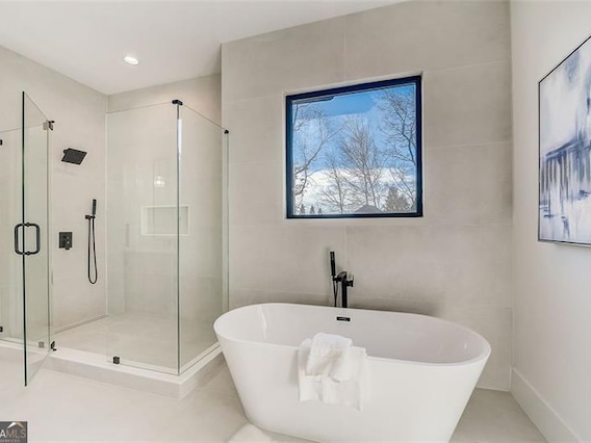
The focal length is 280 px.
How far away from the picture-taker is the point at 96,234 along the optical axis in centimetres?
314

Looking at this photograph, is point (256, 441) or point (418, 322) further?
point (418, 322)

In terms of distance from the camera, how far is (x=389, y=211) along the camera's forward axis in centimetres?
221

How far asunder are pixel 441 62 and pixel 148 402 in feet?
10.0

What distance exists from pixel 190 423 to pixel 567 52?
2.78m

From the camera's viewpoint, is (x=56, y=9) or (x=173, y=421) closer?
(x=173, y=421)

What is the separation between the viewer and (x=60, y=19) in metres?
2.25

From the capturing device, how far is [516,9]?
1829 mm

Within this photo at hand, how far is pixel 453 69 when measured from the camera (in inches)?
78.9

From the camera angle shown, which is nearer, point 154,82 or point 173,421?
point 173,421

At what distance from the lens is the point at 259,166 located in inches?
96.6

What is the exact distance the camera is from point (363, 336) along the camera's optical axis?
199 centimetres

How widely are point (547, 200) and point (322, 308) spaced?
1.49m

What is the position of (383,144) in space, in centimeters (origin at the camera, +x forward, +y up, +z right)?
(224, 61, 70)

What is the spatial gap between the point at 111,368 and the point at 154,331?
357 millimetres

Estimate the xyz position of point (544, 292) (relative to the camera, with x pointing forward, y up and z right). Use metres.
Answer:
(1.57, -0.40, 1.39)

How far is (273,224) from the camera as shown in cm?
241

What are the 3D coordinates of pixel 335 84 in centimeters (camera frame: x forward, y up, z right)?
(228, 111, 32)

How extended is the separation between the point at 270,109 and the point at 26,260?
2143 mm

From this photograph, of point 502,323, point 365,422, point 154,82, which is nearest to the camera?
point 365,422

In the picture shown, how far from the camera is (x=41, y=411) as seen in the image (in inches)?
67.4

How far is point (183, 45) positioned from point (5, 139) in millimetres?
1751

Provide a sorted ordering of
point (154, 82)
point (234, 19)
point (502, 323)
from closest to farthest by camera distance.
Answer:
point (502, 323), point (234, 19), point (154, 82)
